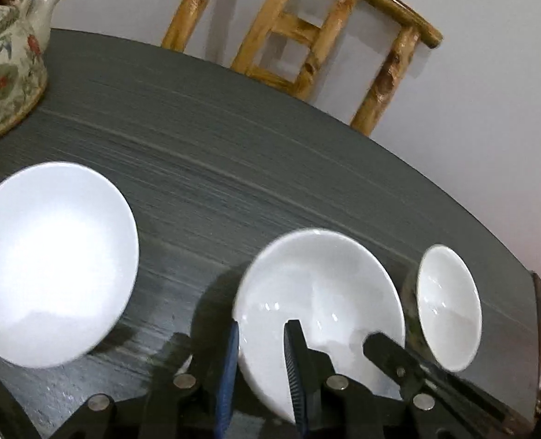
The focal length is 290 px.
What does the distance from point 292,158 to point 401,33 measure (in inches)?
12.05

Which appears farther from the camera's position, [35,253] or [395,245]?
[395,245]

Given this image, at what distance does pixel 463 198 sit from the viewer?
1.969 feet

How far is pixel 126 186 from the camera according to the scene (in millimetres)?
197

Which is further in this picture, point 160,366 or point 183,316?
point 183,316

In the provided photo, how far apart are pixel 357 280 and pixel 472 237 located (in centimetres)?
32.5

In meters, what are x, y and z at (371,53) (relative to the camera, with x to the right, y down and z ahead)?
(0.179, -0.301, 0.424)

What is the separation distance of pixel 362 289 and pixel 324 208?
9.9 centimetres

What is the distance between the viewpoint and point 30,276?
0.426 feet

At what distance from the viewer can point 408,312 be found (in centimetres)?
19.9

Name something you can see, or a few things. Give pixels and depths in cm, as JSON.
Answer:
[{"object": "dark table", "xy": [219, 153], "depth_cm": 24.3}]

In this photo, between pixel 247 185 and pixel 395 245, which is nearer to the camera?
pixel 247 185

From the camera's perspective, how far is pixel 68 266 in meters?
0.146

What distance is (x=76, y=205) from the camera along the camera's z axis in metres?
0.142

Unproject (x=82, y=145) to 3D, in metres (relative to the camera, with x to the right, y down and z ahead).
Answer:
(-0.156, -0.067, 0.197)

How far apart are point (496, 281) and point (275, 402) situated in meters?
0.450

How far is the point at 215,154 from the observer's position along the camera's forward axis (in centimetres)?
24.1

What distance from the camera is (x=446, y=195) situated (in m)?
0.382
